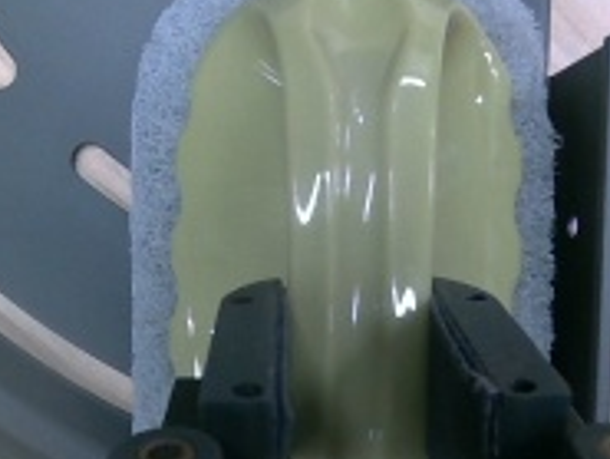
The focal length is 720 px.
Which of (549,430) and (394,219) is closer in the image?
(549,430)

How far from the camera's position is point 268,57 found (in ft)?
0.365

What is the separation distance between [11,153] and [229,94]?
69 millimetres

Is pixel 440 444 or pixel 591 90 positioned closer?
pixel 440 444

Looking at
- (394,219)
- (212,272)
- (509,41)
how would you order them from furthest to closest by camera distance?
1. (509,41)
2. (212,272)
3. (394,219)

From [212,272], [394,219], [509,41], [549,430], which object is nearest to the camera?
[549,430]

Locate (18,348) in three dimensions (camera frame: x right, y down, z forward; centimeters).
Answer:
(-6.6, 2.7, 16.2)

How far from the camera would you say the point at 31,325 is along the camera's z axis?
0.530 ft

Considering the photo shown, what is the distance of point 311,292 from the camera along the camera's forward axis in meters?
0.096

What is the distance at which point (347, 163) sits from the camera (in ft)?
0.318

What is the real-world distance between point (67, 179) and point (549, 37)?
0.363ft

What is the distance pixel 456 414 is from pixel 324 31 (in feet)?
0.180

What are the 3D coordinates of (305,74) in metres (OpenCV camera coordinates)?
(0.000, -0.021, 0.101)

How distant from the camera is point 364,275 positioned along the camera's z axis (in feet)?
0.312

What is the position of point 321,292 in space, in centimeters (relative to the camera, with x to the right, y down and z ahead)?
(0.2, 0.8, 9.6)

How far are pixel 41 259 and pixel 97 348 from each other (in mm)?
24

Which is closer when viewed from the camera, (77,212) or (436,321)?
(436,321)

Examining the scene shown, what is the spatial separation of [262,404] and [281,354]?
1.1 centimetres

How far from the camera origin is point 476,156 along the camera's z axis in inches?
4.86

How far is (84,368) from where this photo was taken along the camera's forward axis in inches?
6.39

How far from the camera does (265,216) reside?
11.2 centimetres

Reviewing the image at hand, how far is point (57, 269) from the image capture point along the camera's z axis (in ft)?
0.529

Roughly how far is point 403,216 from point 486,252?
0.035m
